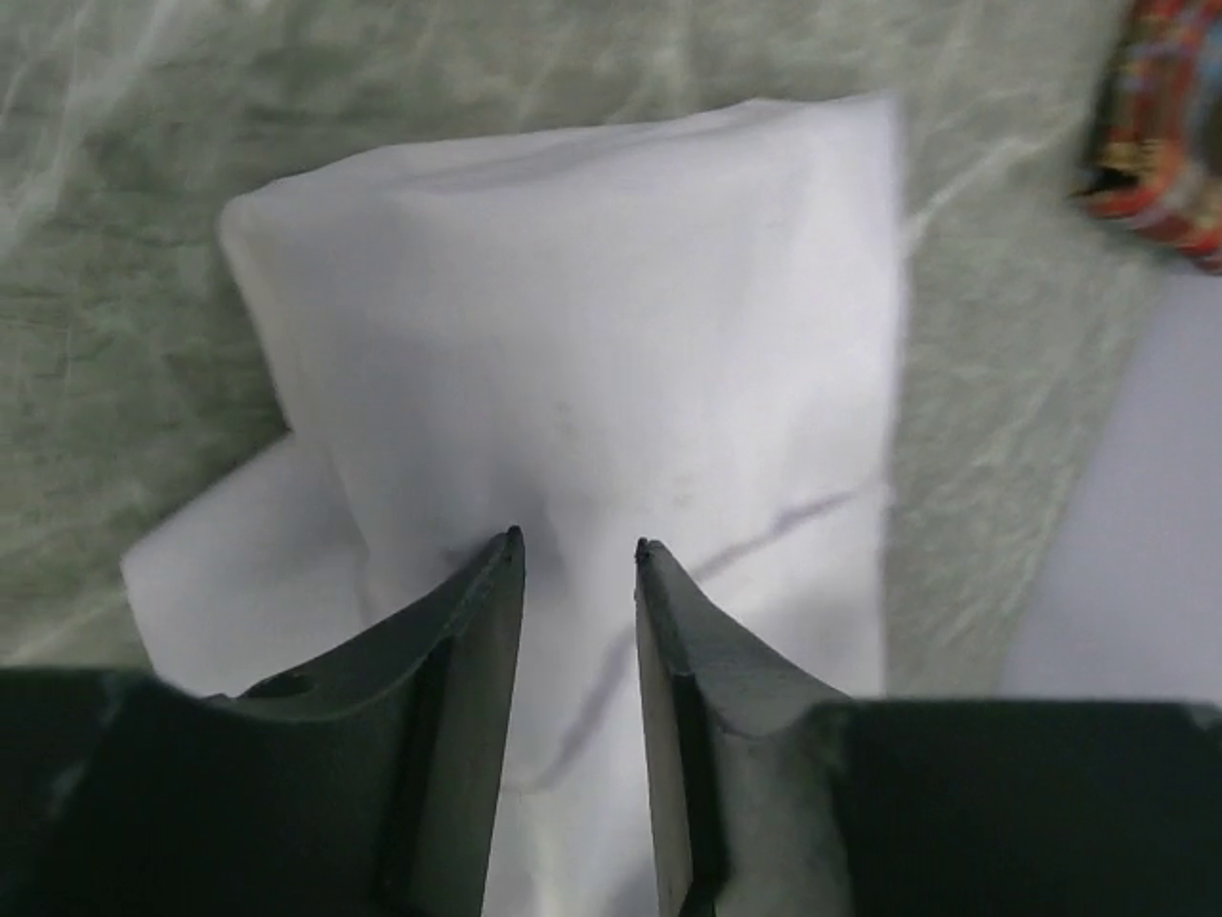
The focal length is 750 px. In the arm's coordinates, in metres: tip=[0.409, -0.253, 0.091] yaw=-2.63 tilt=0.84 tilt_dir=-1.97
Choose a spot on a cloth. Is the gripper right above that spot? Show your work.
Cloth: pixel (596, 339)
Spot straight below the gripper: (465, 482)
Error right in the image ~ 0.036 m
Error up in the image ~ 0.030 m
Image right, in the arm's axes = (cos(yaw), sin(yaw)) = (cos(-2.63), sin(-2.63)) = (-0.872, -0.490)
Image up, in the arm's axes = (-sin(yaw), cos(yaw)) = (0.490, -0.872)
Move = error right * image right + error up * image up = 0.036 * (-0.872, -0.490) + 0.030 * (0.490, -0.872) = (-0.017, -0.044) m
Goal = tip + move = (0.409, -0.253) + (-0.017, -0.044) = (0.392, -0.297) m
Distance to move = sqrt((-0.017)**2 + (-0.044)**2) = 0.047 m
Lined up (within 0.02 m)? 0.047 >= 0.02, so no
